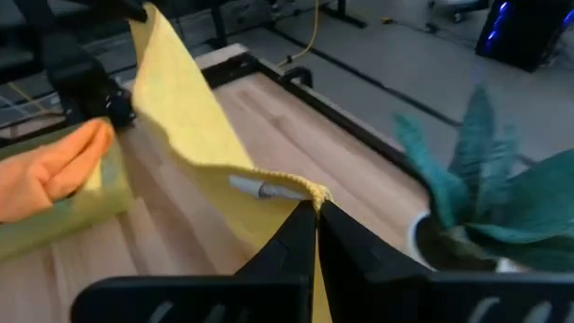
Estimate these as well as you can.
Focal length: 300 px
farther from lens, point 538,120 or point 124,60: point 124,60
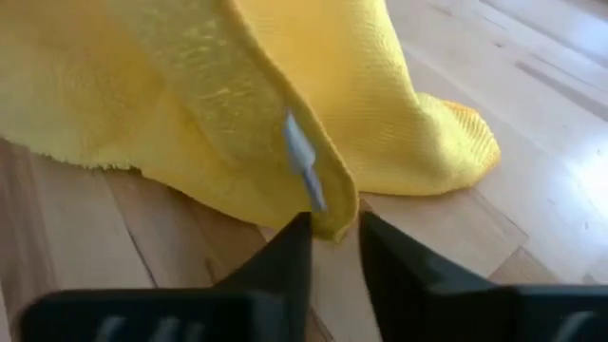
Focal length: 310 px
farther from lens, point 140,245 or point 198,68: point 140,245
